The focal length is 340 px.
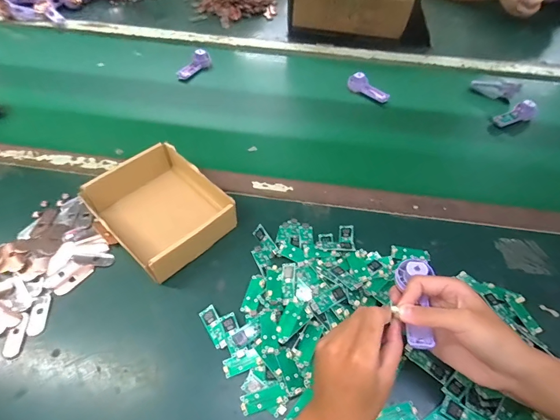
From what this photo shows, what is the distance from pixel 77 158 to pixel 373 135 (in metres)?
0.56

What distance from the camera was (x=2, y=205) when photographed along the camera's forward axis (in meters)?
0.51

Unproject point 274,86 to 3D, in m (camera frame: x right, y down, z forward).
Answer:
(-0.011, -0.271, 0.752)

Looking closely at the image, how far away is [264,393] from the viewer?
14.14 inches

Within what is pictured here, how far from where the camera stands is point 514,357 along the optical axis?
280 mm

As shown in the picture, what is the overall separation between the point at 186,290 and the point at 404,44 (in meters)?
0.76

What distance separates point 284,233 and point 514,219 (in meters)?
0.34

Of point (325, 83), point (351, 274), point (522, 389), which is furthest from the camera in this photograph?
point (325, 83)

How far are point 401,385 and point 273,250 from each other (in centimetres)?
21.6

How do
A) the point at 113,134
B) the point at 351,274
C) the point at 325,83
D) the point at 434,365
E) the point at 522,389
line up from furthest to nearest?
1. the point at 325,83
2. the point at 113,134
3. the point at 351,274
4. the point at 434,365
5. the point at 522,389

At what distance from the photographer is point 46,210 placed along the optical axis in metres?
0.51

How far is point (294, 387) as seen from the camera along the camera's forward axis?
1.176 feet

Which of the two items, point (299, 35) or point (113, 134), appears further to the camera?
point (299, 35)

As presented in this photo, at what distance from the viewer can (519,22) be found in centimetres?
80.9

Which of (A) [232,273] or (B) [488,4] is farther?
(B) [488,4]

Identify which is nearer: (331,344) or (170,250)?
(331,344)

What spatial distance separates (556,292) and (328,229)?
0.30 meters

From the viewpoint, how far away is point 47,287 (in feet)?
1.43

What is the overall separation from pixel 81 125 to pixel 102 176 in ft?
0.72

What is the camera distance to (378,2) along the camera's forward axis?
751mm

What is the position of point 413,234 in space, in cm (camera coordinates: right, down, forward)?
(19.2, 3.5, 48.2)

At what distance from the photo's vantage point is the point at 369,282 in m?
0.42

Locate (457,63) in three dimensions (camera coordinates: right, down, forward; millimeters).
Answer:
(396, -325, 749)
